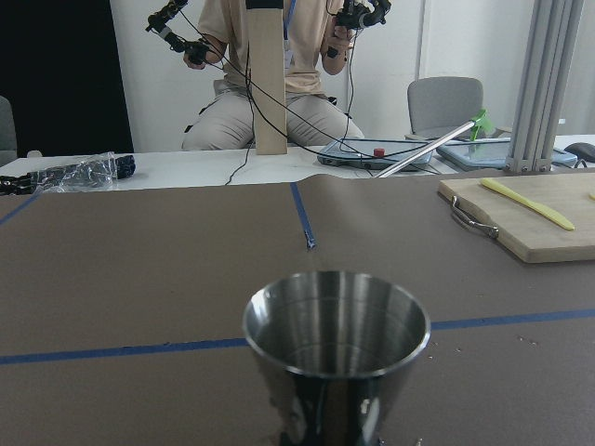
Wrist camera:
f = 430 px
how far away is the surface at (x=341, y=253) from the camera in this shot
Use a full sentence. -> From the lens, the surface at (x=341, y=253) is about 0.472 meters away.
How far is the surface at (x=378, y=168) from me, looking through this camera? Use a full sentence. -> The estimated depth of the surface at (x=378, y=168) from the camera is 1.126 meters.
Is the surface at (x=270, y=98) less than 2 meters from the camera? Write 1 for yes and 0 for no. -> 1
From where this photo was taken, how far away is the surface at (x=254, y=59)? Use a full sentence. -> The depth at the surface at (x=254, y=59) is 1.201 meters.
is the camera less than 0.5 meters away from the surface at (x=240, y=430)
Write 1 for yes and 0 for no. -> 1
